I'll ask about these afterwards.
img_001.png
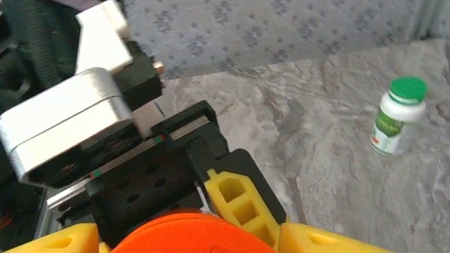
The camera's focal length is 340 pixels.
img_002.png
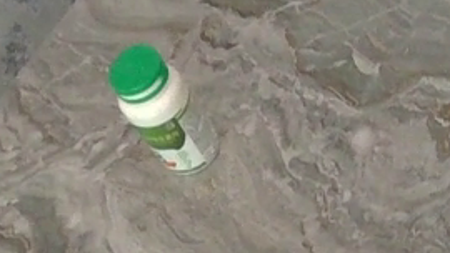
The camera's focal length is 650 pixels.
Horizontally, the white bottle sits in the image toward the left.
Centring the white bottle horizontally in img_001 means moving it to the left.
